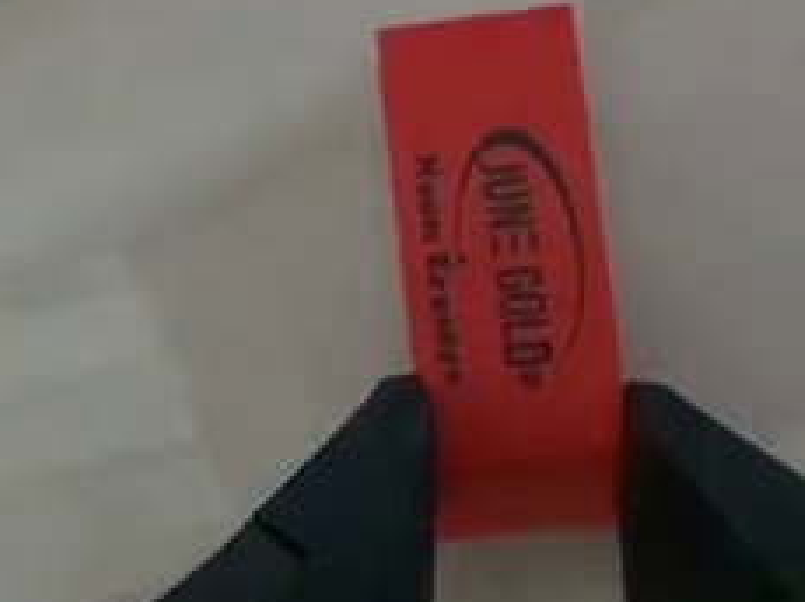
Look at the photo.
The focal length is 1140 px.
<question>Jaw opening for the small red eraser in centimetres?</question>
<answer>1.9 centimeters</answer>
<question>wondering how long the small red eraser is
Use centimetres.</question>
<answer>4.7 centimeters</answer>
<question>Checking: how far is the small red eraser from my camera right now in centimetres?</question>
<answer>10.4 centimeters</answer>
